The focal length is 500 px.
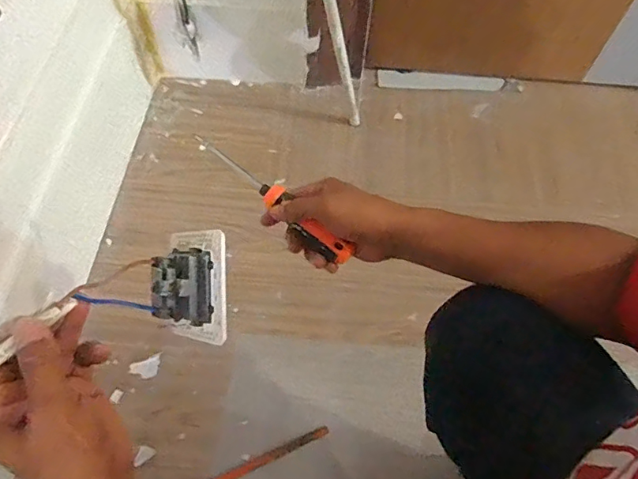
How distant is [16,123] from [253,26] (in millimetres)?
488

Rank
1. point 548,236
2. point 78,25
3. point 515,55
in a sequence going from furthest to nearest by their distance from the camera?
point 515,55
point 78,25
point 548,236

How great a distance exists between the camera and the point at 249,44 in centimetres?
101.1

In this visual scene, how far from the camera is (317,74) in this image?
3.452 ft

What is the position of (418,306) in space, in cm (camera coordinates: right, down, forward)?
(16.5, 11.1, 82.3)

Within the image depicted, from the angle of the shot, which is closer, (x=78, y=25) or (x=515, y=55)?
(x=78, y=25)

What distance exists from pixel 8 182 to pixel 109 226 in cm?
26.2

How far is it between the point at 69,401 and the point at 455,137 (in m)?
0.90

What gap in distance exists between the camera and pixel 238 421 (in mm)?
750

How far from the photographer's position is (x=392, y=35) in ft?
3.50

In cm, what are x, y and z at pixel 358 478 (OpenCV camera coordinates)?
(5.8, 34.6, 71.7)

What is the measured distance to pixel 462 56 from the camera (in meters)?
1.10

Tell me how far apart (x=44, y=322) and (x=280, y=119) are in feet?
2.56

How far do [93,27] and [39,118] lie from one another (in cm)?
20.8

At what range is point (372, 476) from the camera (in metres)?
0.72

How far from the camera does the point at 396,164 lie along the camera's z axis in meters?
1.00

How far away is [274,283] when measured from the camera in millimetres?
854

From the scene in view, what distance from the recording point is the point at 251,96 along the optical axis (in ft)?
3.50

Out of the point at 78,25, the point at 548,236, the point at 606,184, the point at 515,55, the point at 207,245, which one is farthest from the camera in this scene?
the point at 515,55

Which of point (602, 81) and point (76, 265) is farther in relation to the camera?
point (602, 81)

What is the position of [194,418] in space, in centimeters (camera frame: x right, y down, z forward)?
(-18.9, 27.2, 75.3)

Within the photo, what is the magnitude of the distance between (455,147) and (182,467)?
76.9 cm
